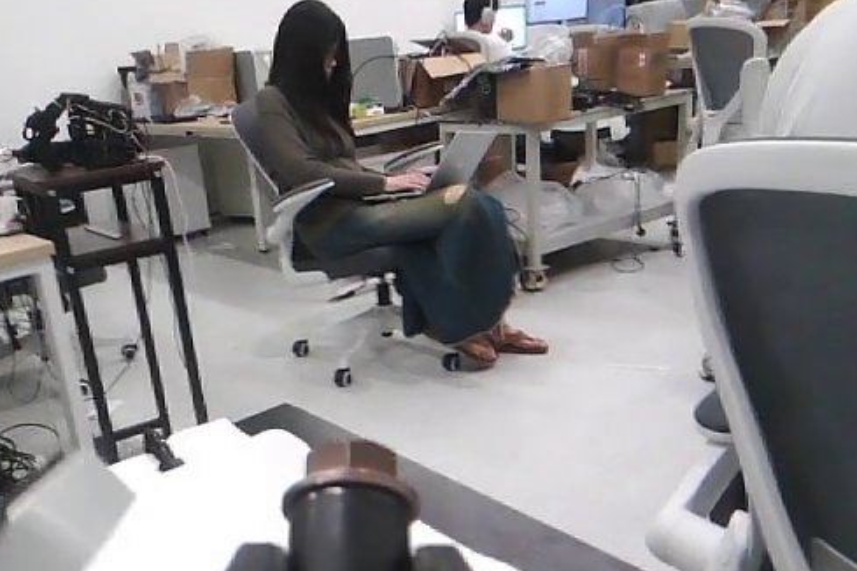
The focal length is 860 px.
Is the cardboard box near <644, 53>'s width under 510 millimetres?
Yes.
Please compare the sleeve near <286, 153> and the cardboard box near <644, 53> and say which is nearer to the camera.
The sleeve.
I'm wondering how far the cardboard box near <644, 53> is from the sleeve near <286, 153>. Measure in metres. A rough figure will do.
1.67 metres.
